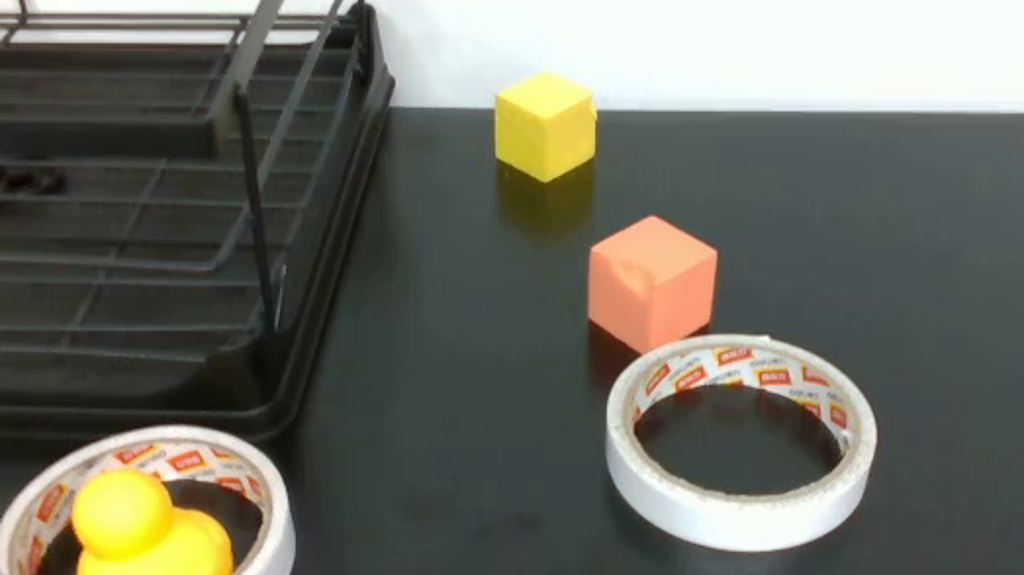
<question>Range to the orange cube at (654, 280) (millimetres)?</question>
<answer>498</answer>
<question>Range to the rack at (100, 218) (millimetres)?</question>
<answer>561</answer>
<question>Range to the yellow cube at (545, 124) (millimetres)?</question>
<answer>603</answer>
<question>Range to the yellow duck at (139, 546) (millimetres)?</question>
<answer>388</answer>
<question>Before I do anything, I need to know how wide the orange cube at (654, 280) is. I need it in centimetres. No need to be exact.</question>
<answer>5</answer>
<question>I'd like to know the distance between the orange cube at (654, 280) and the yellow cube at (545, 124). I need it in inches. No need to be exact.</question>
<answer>6</answer>
